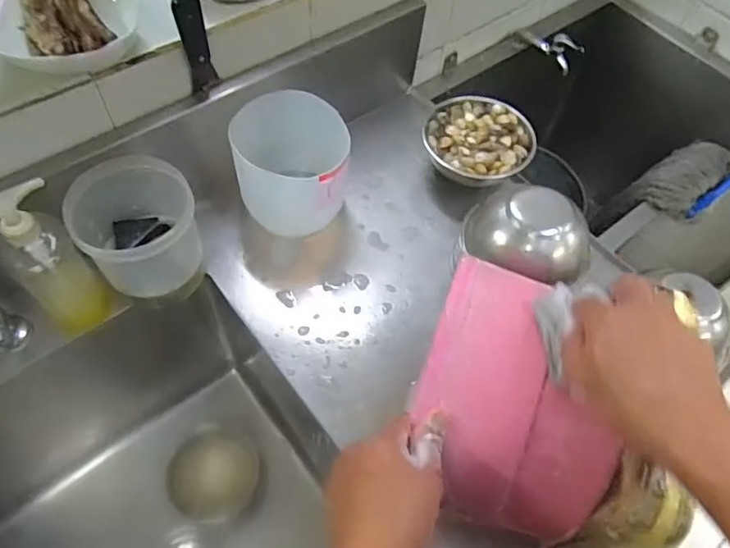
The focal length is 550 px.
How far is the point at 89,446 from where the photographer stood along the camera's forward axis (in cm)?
99.3

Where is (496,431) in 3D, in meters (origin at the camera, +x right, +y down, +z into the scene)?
(0.111, 0.133, 0.461)

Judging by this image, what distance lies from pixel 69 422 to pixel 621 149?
1.44 metres

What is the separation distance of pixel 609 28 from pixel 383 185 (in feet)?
2.94

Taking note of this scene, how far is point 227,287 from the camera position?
2.521 ft

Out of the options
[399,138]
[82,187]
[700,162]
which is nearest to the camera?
[82,187]

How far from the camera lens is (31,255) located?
600 millimetres

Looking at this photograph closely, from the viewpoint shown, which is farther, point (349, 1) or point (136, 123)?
point (349, 1)

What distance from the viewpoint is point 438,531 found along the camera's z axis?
1.966 ft

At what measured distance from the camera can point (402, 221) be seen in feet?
2.77

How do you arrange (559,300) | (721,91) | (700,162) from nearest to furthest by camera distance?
(559,300) < (700,162) < (721,91)

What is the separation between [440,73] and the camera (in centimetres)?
105.5

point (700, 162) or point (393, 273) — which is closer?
point (393, 273)

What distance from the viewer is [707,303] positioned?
2.124 feet

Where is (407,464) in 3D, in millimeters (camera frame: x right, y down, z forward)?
(32, 145, 416)

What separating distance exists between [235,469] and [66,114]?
0.62 m

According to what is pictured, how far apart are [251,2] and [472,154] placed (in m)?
0.37

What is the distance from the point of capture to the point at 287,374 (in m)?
0.69

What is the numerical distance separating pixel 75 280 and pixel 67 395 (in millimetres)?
352

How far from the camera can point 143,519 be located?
910 millimetres

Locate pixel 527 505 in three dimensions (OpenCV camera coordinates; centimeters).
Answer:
(13.9, 19.8, 46.8)

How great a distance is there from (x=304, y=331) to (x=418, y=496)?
354 millimetres

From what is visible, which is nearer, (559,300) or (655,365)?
(655,365)
